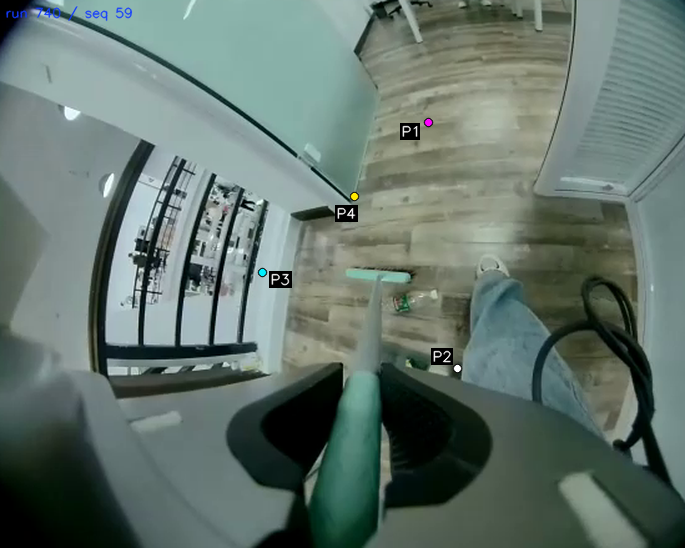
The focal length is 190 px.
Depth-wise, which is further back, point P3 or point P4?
point P3

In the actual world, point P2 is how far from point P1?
1281 millimeters

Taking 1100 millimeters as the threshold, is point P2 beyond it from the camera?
no

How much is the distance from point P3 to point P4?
780 millimeters

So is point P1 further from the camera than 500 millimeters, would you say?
yes

